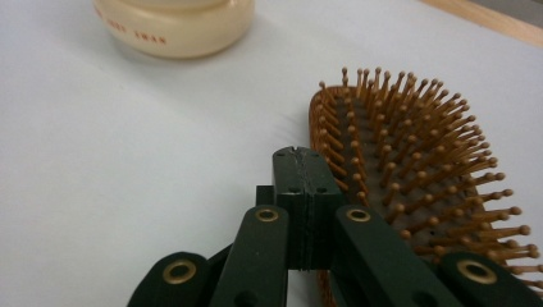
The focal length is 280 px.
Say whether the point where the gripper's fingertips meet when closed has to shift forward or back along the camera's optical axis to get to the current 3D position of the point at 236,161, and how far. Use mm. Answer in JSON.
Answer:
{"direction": "forward", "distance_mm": 33}

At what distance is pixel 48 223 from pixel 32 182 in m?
0.023

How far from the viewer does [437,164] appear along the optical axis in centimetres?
11.1

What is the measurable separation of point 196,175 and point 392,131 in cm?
9.5

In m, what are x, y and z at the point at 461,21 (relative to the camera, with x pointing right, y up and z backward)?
(0.178, 0.123, -0.257)

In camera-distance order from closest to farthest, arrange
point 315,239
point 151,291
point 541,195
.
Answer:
point 151,291 → point 315,239 → point 541,195

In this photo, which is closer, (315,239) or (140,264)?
(315,239)

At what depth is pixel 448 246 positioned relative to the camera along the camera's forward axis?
87 millimetres

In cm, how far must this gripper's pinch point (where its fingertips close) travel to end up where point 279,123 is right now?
5.6

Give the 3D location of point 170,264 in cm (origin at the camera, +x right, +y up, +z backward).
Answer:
(-2.1, -2.3, -5.7)

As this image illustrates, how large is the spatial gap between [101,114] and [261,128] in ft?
0.286

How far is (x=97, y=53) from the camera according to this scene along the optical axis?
0.175 metres

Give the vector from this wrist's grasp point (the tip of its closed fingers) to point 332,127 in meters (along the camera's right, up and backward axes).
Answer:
(0.019, 0.018, -0.014)

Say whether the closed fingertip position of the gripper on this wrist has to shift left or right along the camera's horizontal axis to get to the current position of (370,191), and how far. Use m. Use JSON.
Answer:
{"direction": "right", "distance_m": 0.026}

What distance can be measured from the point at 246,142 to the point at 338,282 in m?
0.095

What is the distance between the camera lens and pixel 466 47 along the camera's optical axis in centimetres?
23.3

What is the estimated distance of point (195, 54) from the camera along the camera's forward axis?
0.574ft

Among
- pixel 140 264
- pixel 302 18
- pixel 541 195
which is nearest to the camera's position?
pixel 140 264

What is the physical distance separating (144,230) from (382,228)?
10.0 centimetres

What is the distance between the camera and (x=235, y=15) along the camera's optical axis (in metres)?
0.173

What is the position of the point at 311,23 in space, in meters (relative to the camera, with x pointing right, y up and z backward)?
(0.033, 0.105, -0.224)

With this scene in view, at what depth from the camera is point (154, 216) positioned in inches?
4.89

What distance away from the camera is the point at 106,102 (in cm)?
15.5

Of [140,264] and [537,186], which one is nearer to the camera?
[140,264]

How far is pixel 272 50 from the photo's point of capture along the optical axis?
0.651 ft

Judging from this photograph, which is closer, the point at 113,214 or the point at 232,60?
the point at 113,214

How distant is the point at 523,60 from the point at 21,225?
13.86 inches
